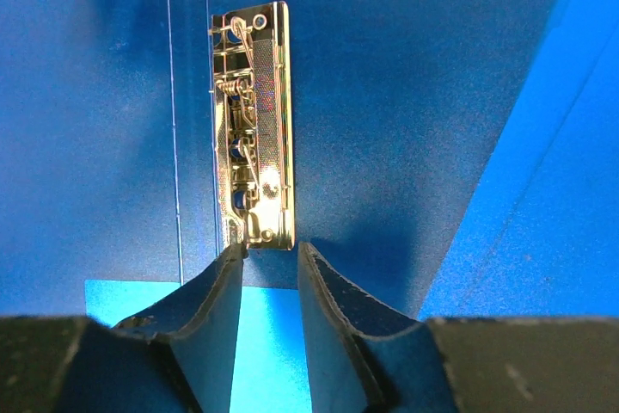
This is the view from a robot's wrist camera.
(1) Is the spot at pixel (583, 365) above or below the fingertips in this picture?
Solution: below
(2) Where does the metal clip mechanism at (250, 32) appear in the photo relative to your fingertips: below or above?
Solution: above
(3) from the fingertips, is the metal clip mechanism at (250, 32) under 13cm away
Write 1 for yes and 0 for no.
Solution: 1
